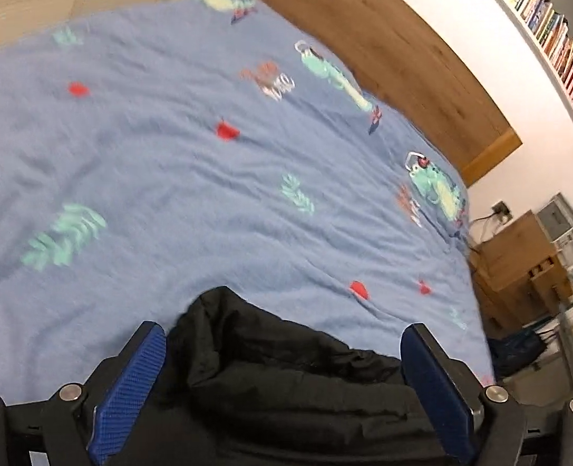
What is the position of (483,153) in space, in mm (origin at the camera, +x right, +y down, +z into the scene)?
(1004, -403, 1399)

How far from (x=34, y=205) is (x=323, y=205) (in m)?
0.48

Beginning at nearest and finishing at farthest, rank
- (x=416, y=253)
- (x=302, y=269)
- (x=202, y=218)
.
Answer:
(x=202, y=218), (x=302, y=269), (x=416, y=253)

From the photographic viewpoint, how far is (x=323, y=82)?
2.949ft

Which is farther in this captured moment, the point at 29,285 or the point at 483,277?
the point at 483,277

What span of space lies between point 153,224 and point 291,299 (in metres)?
0.19

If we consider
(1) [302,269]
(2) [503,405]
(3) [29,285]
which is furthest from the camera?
(1) [302,269]

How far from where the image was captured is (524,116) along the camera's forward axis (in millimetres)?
1257

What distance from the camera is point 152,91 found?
46.5cm

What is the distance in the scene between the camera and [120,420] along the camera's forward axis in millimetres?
69

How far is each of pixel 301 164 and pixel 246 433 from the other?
515 mm

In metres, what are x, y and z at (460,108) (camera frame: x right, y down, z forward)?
(0.827, -0.589, 1.304)

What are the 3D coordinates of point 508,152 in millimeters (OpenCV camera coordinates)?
(1147, -415, 1356)

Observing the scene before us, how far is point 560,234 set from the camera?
1316 millimetres

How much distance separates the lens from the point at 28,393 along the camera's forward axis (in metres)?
0.17

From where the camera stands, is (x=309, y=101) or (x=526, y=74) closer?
(x=309, y=101)

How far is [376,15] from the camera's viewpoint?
3.748ft

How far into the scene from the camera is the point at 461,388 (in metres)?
0.07

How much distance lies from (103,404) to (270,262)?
36.1 cm

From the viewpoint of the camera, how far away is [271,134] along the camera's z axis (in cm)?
63.2

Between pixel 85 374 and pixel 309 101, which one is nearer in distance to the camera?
pixel 85 374

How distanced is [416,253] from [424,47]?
3.305 feet

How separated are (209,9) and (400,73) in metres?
0.88
